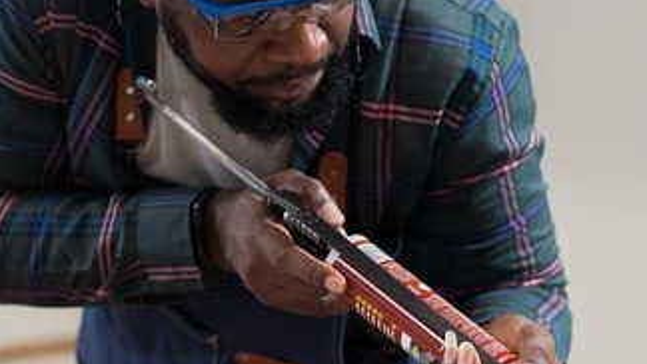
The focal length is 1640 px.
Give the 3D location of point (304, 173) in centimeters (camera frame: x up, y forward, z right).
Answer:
(1, 125, -1)

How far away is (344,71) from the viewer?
1191 millimetres

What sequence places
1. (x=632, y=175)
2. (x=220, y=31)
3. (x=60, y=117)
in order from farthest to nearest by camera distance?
(x=632, y=175)
(x=60, y=117)
(x=220, y=31)

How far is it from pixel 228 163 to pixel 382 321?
0.17 meters

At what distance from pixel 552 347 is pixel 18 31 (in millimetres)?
473

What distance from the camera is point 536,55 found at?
2366 mm

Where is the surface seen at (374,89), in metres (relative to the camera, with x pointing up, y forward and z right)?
(0.07, 1.24, 0.04)

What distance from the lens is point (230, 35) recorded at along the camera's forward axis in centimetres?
111

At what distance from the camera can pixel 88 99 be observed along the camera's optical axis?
128 centimetres

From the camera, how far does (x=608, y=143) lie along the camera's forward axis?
91.7 inches

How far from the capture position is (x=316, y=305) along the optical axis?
115 centimetres

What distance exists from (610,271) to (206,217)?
124 cm

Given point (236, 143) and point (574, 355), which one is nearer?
point (236, 143)

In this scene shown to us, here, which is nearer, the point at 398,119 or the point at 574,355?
the point at 398,119

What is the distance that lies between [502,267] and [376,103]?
0.17 metres

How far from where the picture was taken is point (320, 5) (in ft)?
3.59

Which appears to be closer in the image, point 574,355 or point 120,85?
point 120,85

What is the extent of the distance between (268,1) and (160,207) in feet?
0.74

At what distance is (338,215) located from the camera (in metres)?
1.12

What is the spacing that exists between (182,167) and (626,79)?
115cm

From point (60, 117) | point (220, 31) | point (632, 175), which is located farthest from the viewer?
point (632, 175)

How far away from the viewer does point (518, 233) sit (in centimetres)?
129

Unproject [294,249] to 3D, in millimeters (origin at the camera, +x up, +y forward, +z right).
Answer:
(-45, 1110, -19)
